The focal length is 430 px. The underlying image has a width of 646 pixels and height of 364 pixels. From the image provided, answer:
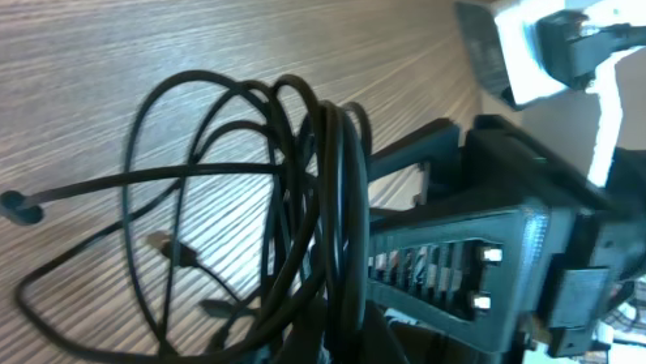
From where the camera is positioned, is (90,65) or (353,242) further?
(90,65)

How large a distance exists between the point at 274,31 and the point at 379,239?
0.833 feet

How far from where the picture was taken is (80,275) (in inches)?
9.24

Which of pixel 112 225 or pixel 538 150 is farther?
pixel 112 225

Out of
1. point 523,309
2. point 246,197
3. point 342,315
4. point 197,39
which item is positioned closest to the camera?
point 342,315

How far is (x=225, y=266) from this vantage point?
315 millimetres

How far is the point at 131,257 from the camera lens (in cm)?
25.7

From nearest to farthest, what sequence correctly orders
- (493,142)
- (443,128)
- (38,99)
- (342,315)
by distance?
1. (342,315)
2. (493,142)
3. (443,128)
4. (38,99)

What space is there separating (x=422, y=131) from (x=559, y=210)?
7.8 cm

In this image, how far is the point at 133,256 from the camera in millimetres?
258

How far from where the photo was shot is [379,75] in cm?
48.4

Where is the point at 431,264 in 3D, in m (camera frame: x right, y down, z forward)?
(0.039, 0.029, 0.151)

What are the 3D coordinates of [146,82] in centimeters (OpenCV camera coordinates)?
(-10.6, -6.0, 25.9)

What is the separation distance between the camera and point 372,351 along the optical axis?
0.224 feet

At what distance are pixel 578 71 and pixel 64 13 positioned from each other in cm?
23.8

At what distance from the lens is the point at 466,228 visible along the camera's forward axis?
13.5 centimetres

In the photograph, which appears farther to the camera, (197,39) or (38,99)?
(197,39)

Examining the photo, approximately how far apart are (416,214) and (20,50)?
0.202 metres

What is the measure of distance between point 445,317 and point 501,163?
0.196ft

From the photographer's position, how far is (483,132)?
7.02 inches

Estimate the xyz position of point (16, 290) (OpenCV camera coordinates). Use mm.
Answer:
(-147, 52, 211)

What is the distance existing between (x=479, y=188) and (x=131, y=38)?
21.4cm

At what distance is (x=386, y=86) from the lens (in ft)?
1.639
